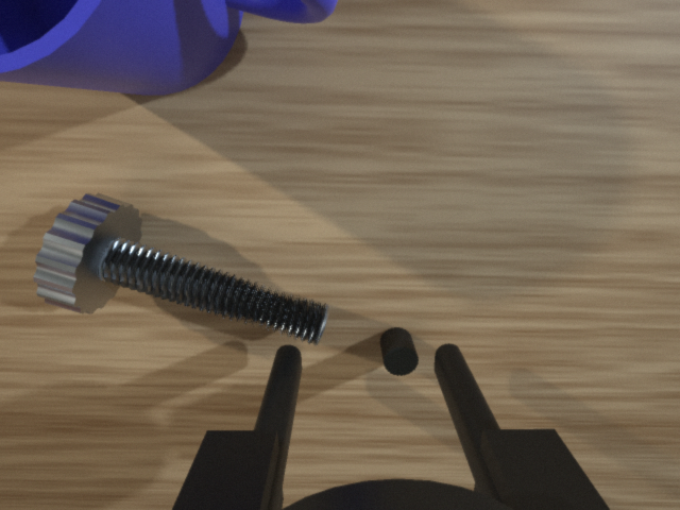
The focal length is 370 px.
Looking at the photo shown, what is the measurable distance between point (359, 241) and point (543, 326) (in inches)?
4.27

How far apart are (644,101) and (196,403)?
26.3cm

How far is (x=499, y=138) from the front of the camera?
15.8cm

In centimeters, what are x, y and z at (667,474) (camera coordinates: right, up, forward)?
(20.8, -13.9, 23.2)

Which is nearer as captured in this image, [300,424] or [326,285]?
[326,285]

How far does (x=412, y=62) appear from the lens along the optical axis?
5.80 inches

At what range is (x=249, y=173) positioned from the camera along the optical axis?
163 mm

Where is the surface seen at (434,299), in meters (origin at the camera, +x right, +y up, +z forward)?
(0.048, -0.022, 0.186)

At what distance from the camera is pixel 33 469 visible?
22.8 centimetres

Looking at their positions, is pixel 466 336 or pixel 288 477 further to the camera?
pixel 288 477

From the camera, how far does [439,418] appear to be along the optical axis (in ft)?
0.703

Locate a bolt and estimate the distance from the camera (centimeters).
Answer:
(106, 256), 14.3 centimeters

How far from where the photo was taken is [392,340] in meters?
0.182

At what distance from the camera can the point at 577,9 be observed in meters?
0.141

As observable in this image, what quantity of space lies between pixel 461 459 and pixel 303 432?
0.100m

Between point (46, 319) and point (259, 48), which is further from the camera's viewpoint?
point (46, 319)

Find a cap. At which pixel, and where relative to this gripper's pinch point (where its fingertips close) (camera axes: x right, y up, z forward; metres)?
(398, 352), offset (0.016, 0.001, 0.008)

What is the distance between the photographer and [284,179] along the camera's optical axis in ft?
0.538

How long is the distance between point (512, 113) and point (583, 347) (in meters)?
0.132
